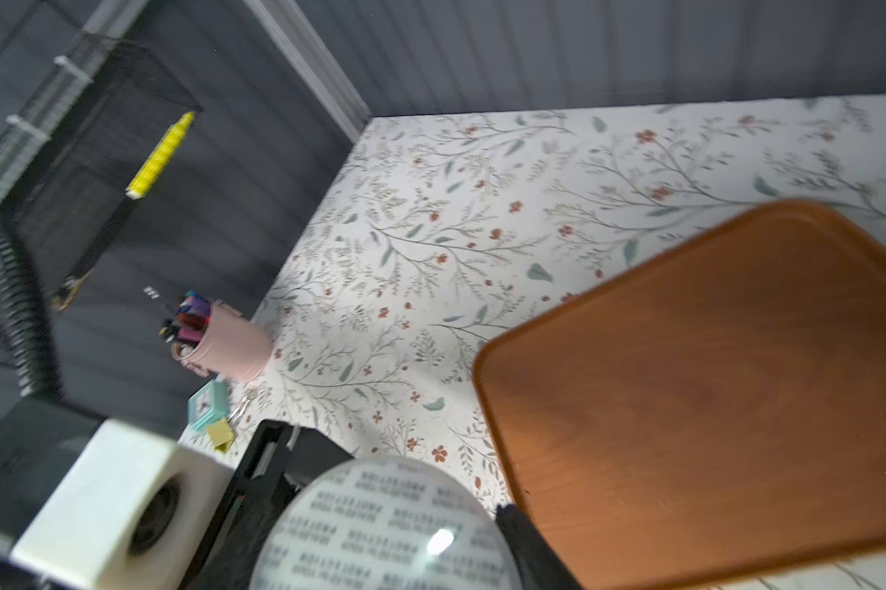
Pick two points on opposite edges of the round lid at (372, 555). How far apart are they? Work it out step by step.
Physical span ≈ 4.5 cm
Endpoints: (261, 555), (510, 555)
Apparent span = 510 - 261 = 249 px
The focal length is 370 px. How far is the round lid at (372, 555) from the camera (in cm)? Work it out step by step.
Depth = focal length * physical span / apparent span = 370 * 4.5 / 249 = 6.7 cm
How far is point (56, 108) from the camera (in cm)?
46.7
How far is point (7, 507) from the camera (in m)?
0.08
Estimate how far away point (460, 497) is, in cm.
7.2
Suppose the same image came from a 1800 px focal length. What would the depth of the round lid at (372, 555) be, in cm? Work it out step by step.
Depth = focal length * physical span / apparent span = 1800 * 4.5 / 249 = 32.5 cm
